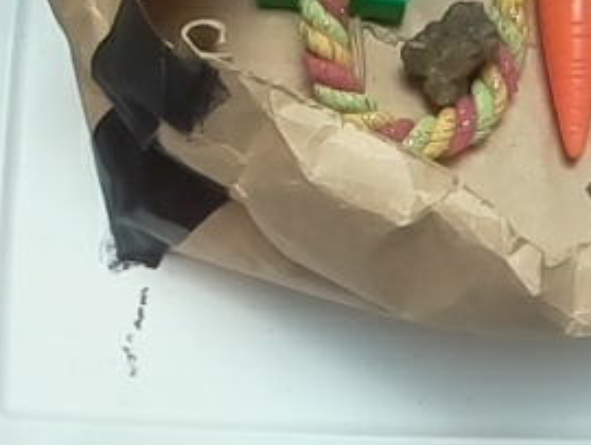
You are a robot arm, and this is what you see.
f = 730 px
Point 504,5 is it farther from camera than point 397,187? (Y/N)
Y
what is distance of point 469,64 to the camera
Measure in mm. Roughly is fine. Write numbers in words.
three hundred seven millimetres
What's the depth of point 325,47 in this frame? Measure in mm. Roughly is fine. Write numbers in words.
three hundred twenty-two millimetres
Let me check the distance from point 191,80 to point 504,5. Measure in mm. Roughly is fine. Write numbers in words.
one hundred sixty-eight millimetres
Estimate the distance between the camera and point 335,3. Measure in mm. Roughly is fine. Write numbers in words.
three hundred twenty-three millimetres
